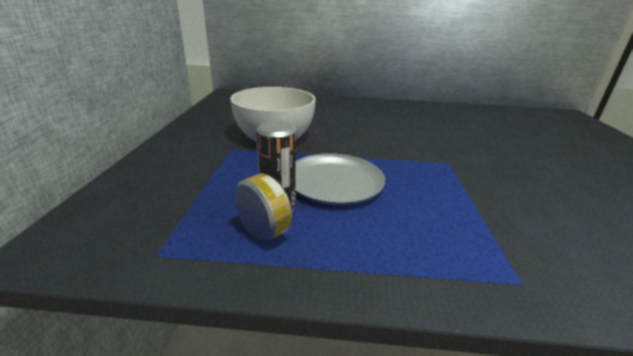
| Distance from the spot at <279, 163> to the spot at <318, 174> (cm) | 16.7 |
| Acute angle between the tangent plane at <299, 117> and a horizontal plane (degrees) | 84 |
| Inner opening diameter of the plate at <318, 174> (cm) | 16.7 |
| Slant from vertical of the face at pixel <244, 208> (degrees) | 0 |
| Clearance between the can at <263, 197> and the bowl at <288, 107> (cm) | 20.8 |
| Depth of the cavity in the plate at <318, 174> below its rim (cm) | 1.4 |
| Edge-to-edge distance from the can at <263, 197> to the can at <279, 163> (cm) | 0.8 |
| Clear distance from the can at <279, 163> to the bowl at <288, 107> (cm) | 16.2 |
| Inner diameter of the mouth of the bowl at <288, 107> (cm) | 16.8 |
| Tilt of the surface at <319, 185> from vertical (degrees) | 90 |
